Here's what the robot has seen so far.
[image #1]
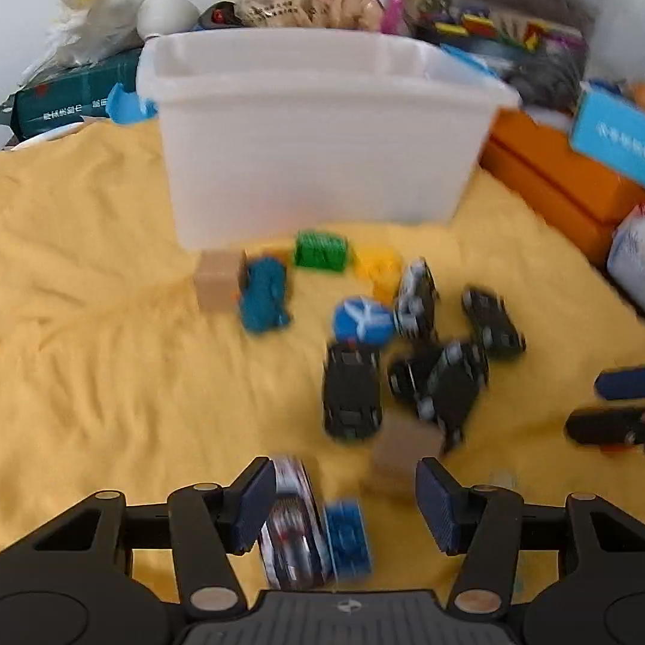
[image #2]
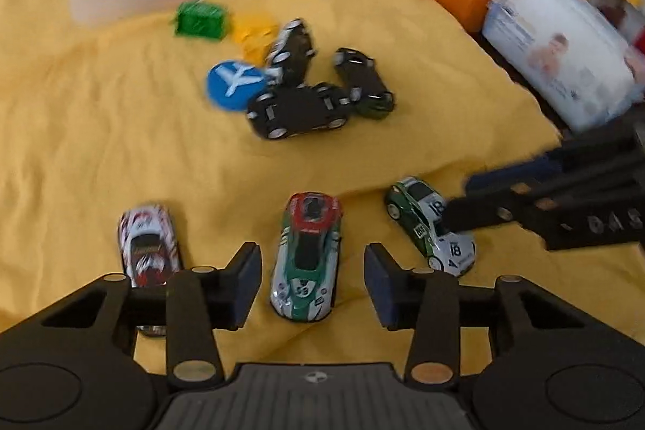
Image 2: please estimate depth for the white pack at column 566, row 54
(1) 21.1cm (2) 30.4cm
2
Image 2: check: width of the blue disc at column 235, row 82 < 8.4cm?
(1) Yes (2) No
1
